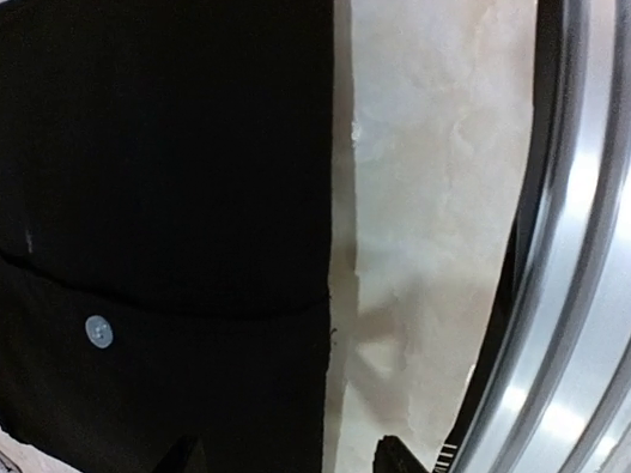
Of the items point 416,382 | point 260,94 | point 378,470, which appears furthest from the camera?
point 416,382

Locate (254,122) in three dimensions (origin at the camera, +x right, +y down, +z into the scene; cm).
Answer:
(-1.8, -3.3, 11.5)

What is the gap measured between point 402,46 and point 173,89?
2.81 inches

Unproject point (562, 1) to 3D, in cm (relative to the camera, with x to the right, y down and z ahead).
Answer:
(7.1, -6.7, 8.9)

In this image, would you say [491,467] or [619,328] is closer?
[619,328]

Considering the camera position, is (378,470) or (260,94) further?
(260,94)

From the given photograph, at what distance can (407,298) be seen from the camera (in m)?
0.129

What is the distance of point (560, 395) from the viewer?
12.0 centimetres

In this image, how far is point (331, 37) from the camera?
4.11 inches

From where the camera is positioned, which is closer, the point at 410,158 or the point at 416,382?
the point at 410,158

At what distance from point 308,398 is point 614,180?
0.120m

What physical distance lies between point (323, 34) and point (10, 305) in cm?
20.8

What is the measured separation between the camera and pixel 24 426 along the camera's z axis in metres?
0.198

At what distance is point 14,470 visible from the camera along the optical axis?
0.324 meters

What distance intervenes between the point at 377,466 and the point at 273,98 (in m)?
0.103

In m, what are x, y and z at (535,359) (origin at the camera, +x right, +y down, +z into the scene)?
(0.075, 0.041, 0.120)

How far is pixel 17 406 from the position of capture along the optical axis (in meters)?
0.194

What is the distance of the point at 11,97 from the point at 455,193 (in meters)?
0.182

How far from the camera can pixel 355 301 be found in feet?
0.444

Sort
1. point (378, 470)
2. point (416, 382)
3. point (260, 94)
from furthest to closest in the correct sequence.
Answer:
point (416, 382)
point (260, 94)
point (378, 470)

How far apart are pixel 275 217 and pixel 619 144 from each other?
10.6 cm

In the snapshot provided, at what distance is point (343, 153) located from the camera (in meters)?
0.123

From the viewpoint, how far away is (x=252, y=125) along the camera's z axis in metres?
0.115
